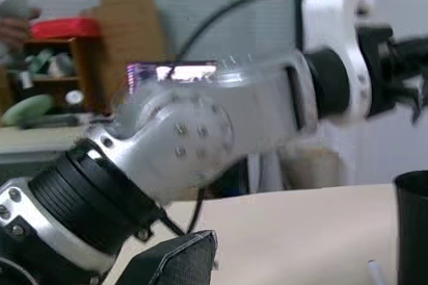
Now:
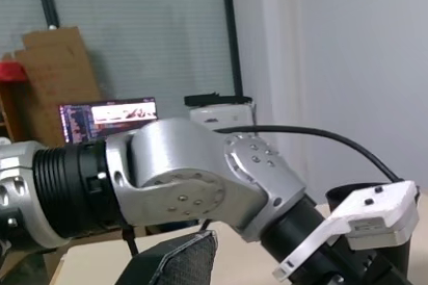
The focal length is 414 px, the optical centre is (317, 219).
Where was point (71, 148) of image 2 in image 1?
moved
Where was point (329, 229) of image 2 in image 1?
moved
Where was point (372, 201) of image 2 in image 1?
moved
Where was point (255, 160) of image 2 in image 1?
moved
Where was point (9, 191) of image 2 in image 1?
moved
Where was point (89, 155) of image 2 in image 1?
moved
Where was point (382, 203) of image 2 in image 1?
moved
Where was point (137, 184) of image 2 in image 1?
moved
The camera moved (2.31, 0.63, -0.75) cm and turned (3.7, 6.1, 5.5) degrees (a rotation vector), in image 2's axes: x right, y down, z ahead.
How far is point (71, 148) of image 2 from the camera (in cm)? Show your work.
In image 1: it moved, so can't triangulate
Depth by eye ≈ 24.7 cm
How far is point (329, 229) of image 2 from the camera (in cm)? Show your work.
In image 1: it moved, so can't triangulate
Depth by eye ≈ 27.1 cm
